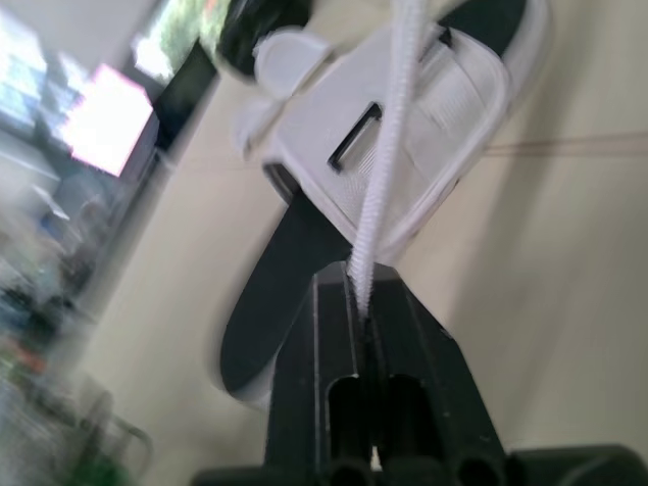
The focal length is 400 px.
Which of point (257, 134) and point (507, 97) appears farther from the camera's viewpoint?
point (257, 134)

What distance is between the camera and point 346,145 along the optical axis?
0.178m

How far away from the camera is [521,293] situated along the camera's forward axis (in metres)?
0.137

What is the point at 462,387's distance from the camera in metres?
0.063

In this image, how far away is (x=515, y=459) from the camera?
5.4 cm

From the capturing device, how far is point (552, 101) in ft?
0.535

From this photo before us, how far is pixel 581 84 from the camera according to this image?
0.514ft

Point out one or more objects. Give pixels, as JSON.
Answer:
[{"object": "white strap", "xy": [391, 132]}]

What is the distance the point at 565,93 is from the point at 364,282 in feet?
0.463

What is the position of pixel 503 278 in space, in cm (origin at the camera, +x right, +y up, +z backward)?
(6.6, -1.3, -14.5)

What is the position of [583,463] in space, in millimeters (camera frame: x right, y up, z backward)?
(35, -30, -52)

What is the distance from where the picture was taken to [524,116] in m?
0.171

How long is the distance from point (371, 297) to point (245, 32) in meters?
0.447

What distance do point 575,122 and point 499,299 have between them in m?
0.076

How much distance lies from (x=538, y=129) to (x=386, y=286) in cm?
12.8

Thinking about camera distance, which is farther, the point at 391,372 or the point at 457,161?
the point at 457,161

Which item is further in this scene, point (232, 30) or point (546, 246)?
point (232, 30)

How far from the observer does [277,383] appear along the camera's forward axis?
0.209ft
